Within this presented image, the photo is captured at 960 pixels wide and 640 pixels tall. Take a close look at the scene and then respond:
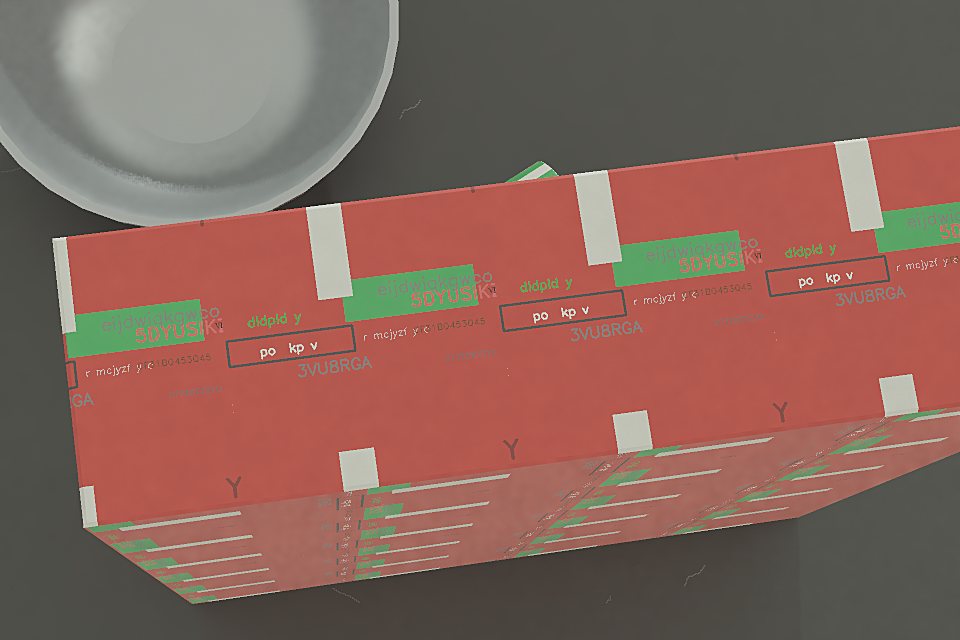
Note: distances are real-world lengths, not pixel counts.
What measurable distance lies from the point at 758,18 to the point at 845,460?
268 millimetres

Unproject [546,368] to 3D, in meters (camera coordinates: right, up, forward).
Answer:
(0.013, -0.009, 0.375)

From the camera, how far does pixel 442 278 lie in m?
0.38

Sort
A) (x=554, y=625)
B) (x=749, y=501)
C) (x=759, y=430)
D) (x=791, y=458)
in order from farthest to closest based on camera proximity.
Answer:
1. (x=554, y=625)
2. (x=749, y=501)
3. (x=791, y=458)
4. (x=759, y=430)

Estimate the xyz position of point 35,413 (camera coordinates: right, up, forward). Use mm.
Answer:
(-147, -31, 645)

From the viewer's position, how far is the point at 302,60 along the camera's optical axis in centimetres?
66.9

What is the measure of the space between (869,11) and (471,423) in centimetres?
37.6

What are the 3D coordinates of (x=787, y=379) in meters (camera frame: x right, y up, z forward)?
(0.060, -0.012, 0.378)

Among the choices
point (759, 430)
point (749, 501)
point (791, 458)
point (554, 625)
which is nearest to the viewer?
point (759, 430)

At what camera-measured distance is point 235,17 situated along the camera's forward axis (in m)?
0.67

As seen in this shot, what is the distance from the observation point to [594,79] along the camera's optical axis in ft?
2.24

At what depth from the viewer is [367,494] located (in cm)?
37.9

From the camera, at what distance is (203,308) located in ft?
1.22

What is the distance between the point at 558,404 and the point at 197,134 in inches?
12.64

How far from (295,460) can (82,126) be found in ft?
1.04

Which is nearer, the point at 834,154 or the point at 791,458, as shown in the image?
the point at 834,154

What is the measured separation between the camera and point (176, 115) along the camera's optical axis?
664 millimetres

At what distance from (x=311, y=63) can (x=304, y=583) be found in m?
0.18

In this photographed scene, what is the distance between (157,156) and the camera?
0.66 metres

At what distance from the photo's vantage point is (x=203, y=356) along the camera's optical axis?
0.37 m

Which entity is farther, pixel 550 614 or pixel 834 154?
pixel 550 614

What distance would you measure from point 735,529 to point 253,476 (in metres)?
0.32

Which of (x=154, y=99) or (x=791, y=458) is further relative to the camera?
(x=154, y=99)
